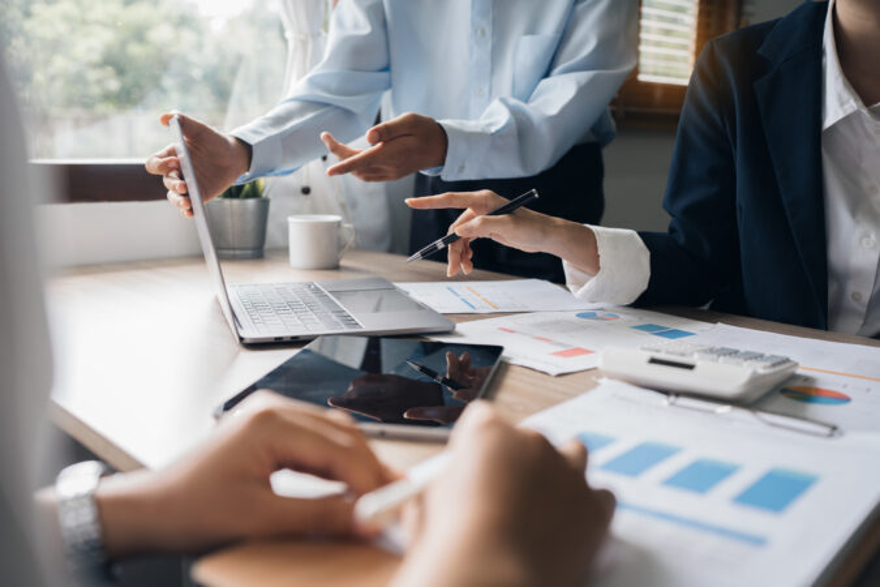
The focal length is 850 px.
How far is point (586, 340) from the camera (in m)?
0.908
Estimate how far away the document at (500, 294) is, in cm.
109.9
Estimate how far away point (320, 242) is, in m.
1.268
